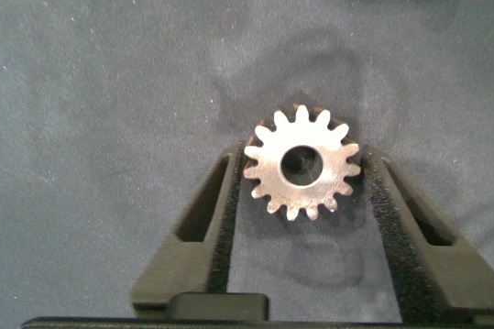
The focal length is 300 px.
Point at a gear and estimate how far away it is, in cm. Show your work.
Pixel: (301, 169)
Edge pixels: (299, 105), (303, 208)
Apparent size = √((303 − 299)² + (208 − 105)²) = 103 px
Actual size ≈ 3.9 cm
Depth = focal length × actual size ÷ apparent size = 300 × 3.9 ÷ 103 = 11.4 cm
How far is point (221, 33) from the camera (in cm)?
11.6
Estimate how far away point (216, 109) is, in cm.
12.3
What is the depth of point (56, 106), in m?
0.122
